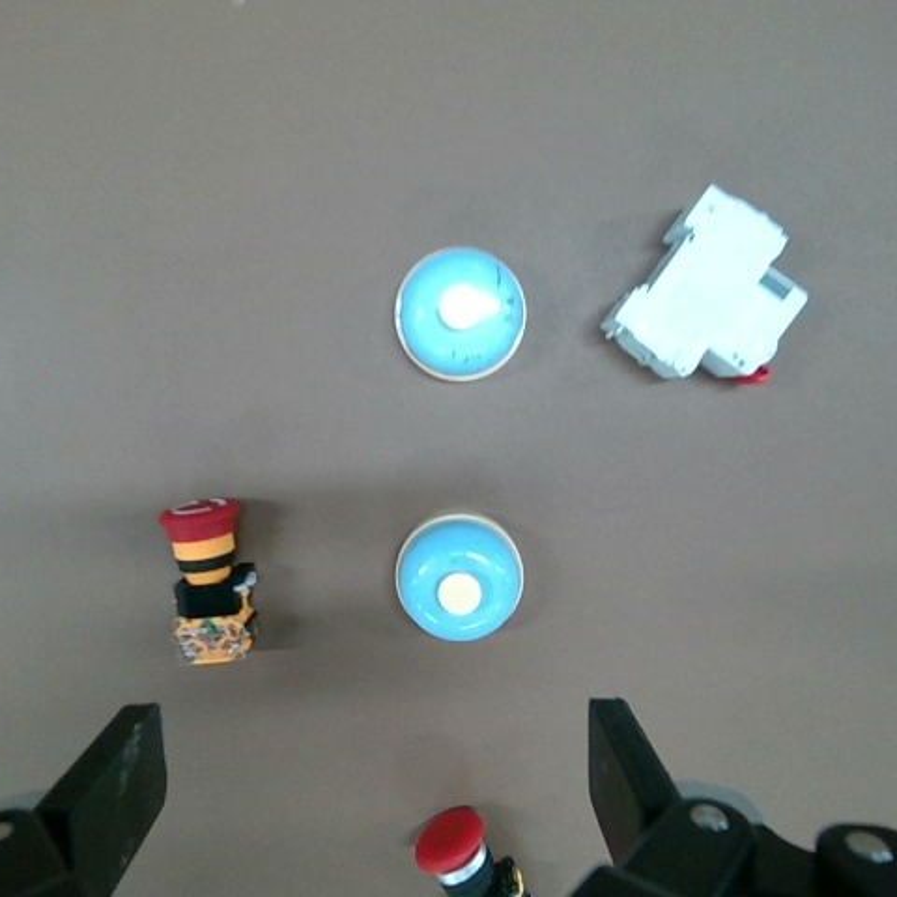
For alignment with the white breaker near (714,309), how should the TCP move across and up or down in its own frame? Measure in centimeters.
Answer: Right 14.4 centimeters and up 10.4 centimeters
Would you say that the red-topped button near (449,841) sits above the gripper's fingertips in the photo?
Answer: No
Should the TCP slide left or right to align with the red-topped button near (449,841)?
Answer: Right
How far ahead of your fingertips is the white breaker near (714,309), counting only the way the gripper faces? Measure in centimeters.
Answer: 17.2 centimeters
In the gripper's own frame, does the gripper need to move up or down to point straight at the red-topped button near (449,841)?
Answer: Down
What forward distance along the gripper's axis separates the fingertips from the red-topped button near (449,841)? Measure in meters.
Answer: 0.176 meters
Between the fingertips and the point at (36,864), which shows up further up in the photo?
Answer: The fingertips
